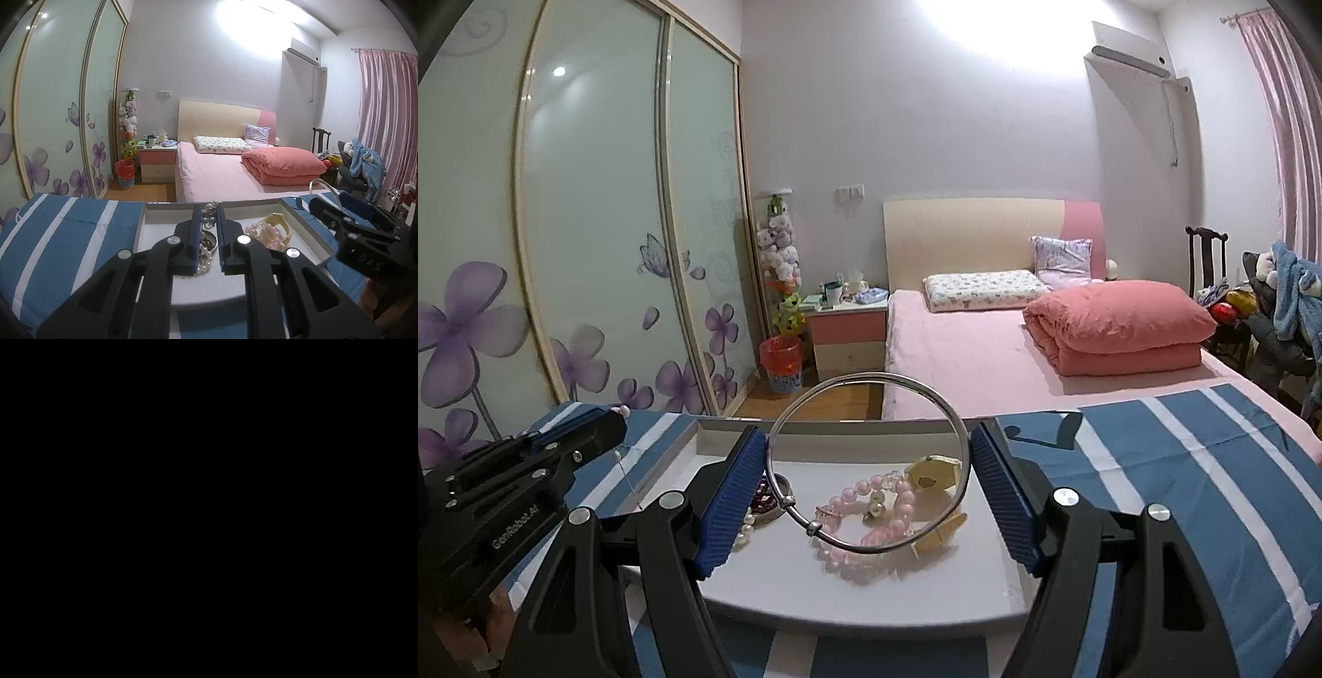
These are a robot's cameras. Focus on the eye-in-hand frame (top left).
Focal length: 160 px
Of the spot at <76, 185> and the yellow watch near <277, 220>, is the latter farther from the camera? No
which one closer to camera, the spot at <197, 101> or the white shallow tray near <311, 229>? The white shallow tray near <311, 229> is nearer.
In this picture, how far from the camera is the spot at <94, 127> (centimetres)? That's 129 centimetres.
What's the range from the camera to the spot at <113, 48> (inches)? Looks like 50 inches.
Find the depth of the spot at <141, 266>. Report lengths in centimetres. Its depth is about 6 centimetres.
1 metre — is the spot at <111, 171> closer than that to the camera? No
